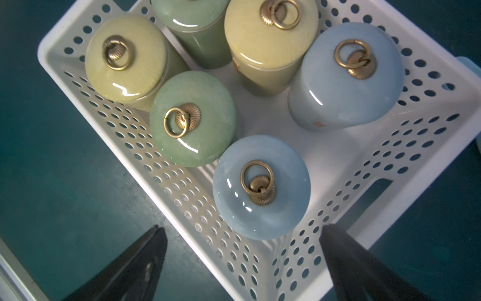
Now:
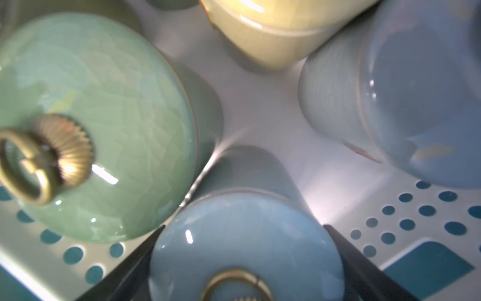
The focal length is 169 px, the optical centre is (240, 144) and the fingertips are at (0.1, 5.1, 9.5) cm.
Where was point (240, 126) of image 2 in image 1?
[255, 128]
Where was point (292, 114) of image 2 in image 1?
[286, 119]
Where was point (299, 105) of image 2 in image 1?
[289, 112]
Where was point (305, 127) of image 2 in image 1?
[295, 126]
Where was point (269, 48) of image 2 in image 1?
[268, 79]
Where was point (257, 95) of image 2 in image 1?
[264, 109]
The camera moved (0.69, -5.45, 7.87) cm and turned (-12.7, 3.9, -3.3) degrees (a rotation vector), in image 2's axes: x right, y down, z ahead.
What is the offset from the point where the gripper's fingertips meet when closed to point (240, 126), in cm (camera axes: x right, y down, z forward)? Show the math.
Match in image 1: (255, 128)
Lens distortion: small
Corrected for the turn = (255, 128) rotated by (12.7, -3.9, 3.3) degrees = (246, 90)
Shift in y = 90 − 126 = -36 px
Pixels from centre = 90 − 144 = -54 px
Depth = (focal length × move down − pixels from centre × move ahead) / shift = (169 × (-5.45) − (-54) × 7.87) / (-36) = (-921.05 − (-424.98)) / (-36) = -496.07 / (-36) = 13.8 cm
Right of the camera ≈ 0.0 cm
Down from the camera ≈ -1.3 cm
From the fingertips = (right, down, depth) − fingertips = (0.0, -1.3, 13.8) − (0.1, 5.1, 9.5) = (-0.1, -6.4, 4.3) cm
Is that point where the fingertips would close? no
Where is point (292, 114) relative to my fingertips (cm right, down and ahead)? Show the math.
Match in image 1: (286, 119)
Lens distortion: small
Corrected for the turn = (286, 119) rotated by (12.7, -3.9, 3.3) degrees = (279, 82)
Shift in y = 82 − 114 = -32 px
Pixels from centre = 82 − 144 = -62 px
Depth = (focal length × move down − pixels from centre × move ahead) / shift = (169 × (-5.45) − (-62) × 7.87) / (-32) = (-921.05 − (-487.94)) / (-32) = -433.11 / (-32) = 13.5 cm
Right of the camera ≈ 4.2 cm
Down from the camera ≈ -2.2 cm
From the fingertips = (right, down, depth) − fingertips = (4.2, -2.2, 13.5) − (0.1, 5.1, 9.5) = (4.1, -7.3, 4.0) cm
Is that point where the fingertips would close? no
